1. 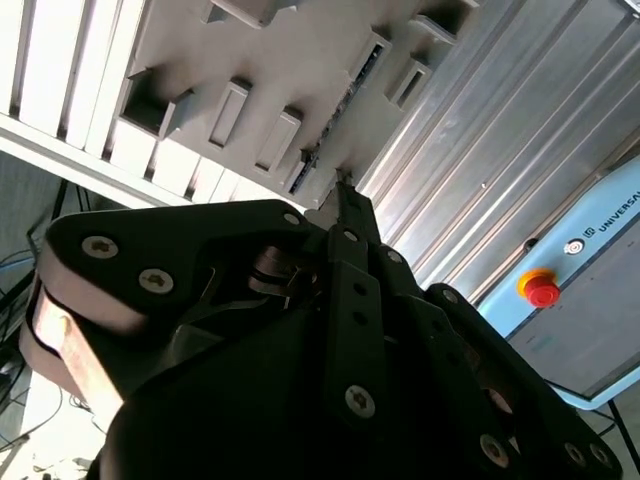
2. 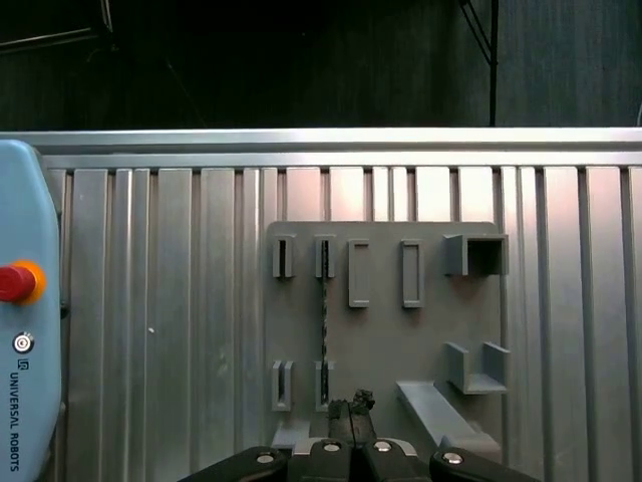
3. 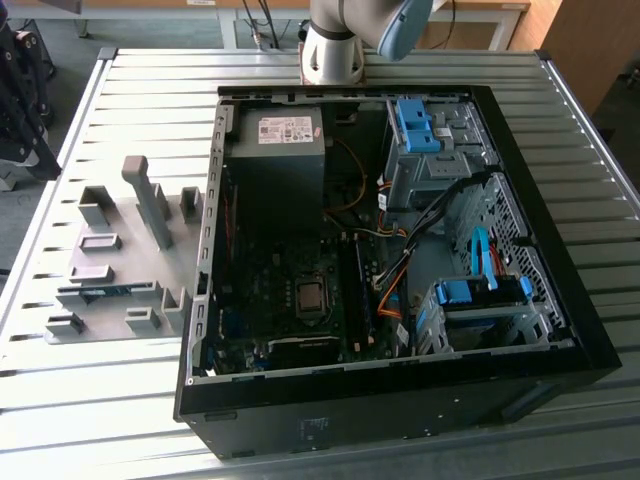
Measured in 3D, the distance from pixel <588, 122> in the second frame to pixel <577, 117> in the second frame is 0.04 m.
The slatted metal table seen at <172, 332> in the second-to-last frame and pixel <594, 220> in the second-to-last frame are 0.40 m apart.
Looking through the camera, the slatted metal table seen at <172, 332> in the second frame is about 0.36 m away.
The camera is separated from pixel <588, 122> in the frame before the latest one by 1.22 m.
